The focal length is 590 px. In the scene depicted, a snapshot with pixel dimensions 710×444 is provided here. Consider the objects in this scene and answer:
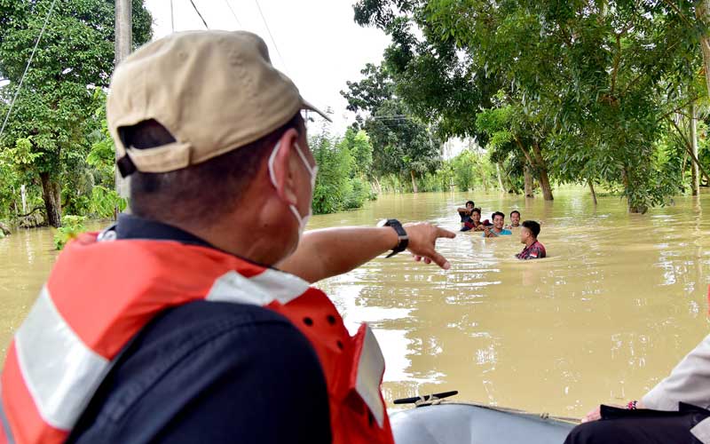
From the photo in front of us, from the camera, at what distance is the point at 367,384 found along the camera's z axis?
0.95m

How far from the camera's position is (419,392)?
3.95m

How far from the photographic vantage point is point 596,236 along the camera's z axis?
11711mm

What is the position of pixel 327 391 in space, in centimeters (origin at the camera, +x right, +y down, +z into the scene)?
(-4, 21, 75)

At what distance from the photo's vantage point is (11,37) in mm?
18516

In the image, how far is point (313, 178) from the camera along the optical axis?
3.47 ft

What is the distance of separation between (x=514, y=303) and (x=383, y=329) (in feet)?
5.36

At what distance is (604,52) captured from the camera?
9.56 metres

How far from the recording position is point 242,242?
93cm

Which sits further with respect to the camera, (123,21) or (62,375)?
(123,21)

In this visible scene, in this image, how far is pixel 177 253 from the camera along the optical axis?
0.79m

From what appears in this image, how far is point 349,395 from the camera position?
3.00 ft

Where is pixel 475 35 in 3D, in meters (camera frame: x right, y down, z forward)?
(2.10, -3.27, 10.41)

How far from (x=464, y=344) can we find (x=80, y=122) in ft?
62.0

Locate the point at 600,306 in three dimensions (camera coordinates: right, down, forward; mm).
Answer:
(2461, 850, 5965)

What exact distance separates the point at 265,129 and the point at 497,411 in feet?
6.15

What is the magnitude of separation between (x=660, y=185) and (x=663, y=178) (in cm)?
25

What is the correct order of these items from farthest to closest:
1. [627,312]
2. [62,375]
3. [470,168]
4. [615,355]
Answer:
[470,168]
[627,312]
[615,355]
[62,375]

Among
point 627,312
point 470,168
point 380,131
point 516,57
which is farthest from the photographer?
point 470,168

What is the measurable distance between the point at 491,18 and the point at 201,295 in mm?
10662

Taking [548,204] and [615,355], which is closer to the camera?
[615,355]

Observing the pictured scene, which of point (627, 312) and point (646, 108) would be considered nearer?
point (627, 312)

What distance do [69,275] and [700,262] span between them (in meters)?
8.93
